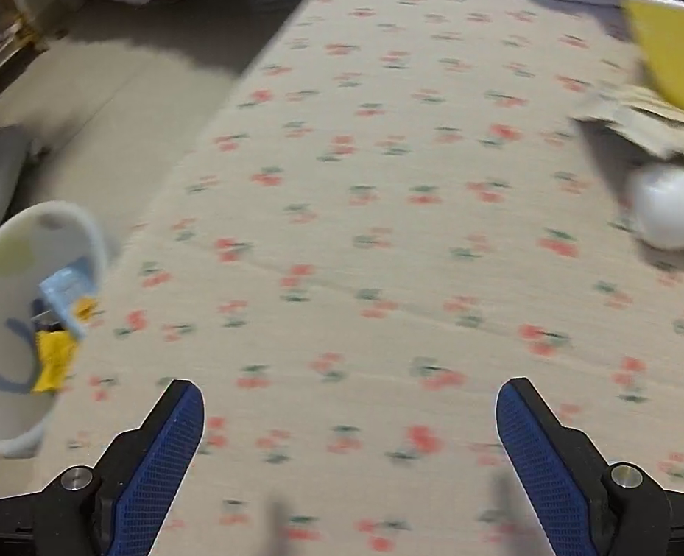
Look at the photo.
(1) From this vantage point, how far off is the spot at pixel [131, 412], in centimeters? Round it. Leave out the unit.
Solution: 20
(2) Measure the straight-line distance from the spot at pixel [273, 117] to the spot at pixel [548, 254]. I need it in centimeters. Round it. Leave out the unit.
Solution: 17
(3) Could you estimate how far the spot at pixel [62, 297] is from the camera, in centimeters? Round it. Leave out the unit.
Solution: 31
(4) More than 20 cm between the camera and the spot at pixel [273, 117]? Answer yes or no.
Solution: yes
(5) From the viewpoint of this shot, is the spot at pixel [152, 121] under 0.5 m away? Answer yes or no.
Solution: no
